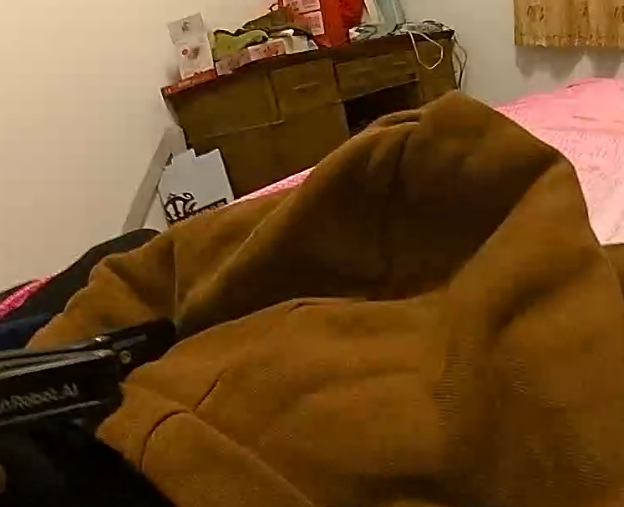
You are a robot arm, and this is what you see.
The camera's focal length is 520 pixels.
The surface at (468, 190) farther than the brown sweatshirt near (462, 353) by in inches? Answer in a sentence.
The additional distance from the camera to the surface at (468, 190), beyond the brown sweatshirt near (462, 353), is 1.1 inches.
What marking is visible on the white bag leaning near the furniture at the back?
It bears a dark printed design that resembles a crown.
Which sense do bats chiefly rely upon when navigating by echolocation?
Hearing.
Compared with the surface at (151, 84), is the surface at (620, 373) farther from the camera? Write 1 for yes and 0 for no.
0
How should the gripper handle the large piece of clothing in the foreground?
It should pinch a raised fold of the fabric firmly and lift it slowly so that it does not snag.
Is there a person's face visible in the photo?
No, there is not.
